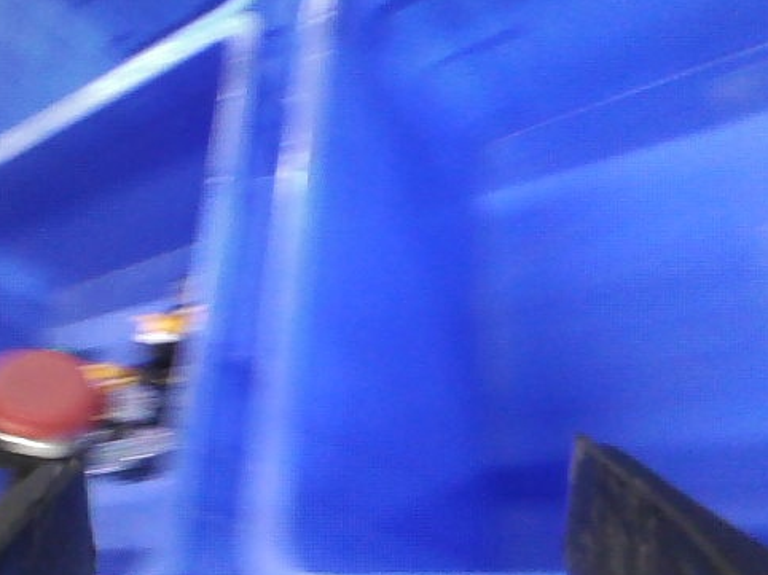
(1) How far forward, along the gripper's axis, is the red button located at (31, 392) from the tips of the jaws? A rough figure will do.
Solution: 127mm.
(2) Do we move right or left to line up with the red button located at (31, 392)?
Solution: Left.
